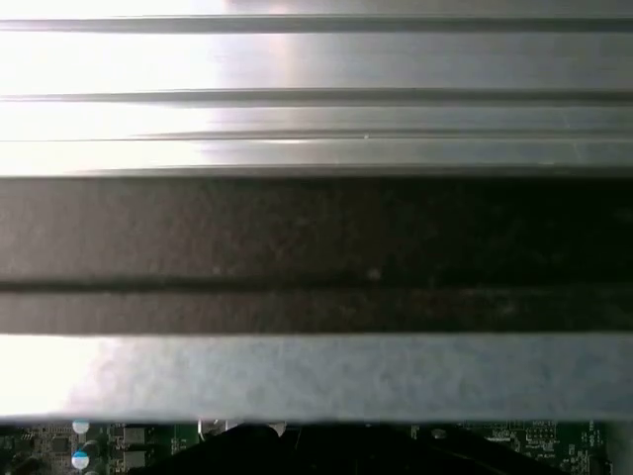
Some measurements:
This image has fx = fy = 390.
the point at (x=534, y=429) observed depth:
18 centimetres
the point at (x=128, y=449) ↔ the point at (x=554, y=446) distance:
19 centimetres
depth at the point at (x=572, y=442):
18 centimetres
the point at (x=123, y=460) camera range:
17 centimetres
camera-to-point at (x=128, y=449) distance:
17 centimetres
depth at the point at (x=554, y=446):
18 centimetres
